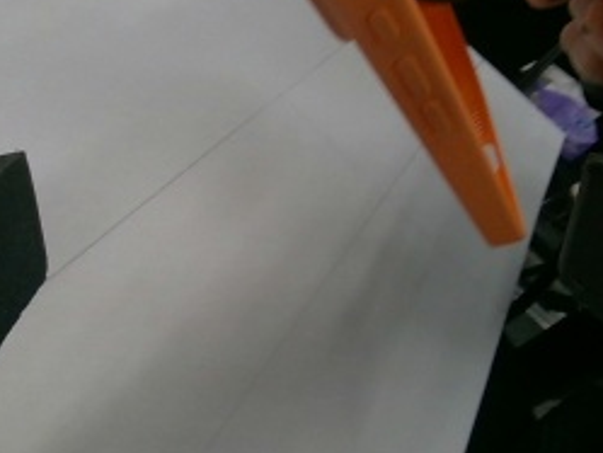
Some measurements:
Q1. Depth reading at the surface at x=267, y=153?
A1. ~301 millimetres.

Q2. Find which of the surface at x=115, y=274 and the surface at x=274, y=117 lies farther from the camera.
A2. The surface at x=274, y=117.

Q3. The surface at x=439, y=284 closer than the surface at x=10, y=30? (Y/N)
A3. N.

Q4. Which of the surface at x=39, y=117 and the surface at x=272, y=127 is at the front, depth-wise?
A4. The surface at x=39, y=117.

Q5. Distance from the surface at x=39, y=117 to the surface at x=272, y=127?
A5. ~130 millimetres.

